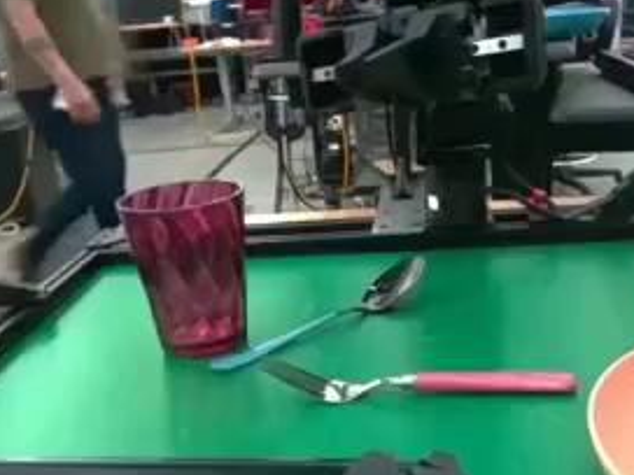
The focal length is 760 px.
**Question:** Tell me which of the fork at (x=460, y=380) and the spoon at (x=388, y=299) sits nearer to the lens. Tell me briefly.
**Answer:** The fork.

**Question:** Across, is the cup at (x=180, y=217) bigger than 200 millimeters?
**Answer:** no

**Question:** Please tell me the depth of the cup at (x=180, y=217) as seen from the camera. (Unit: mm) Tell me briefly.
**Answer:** Roughly 457 millimeters from the viewpoint.

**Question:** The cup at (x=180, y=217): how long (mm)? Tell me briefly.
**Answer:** Around 117 millimeters, longest side.

